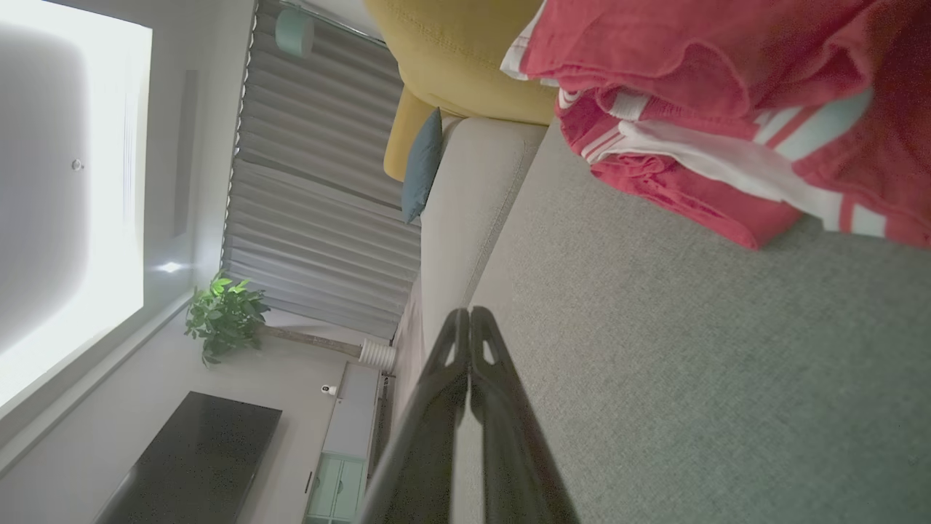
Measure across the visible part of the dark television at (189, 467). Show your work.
Real size ≈ 72.3 cm
Edge pixels: (146, 449), (246, 492)
Size in the image = √((246 − 146)² + (492 − 449)²) = 109 px
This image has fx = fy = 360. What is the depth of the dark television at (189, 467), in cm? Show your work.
Depth = focal length × real size / size in the image = 360 × 72.3 / 109 = 238.8 cm
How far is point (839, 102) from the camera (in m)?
0.10
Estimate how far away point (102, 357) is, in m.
2.77
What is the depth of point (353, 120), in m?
3.42
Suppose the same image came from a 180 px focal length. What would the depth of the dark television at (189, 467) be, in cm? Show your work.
Depth = focal length × real size / size in the image = 180 × 72.3 / 109 = 119.4 cm
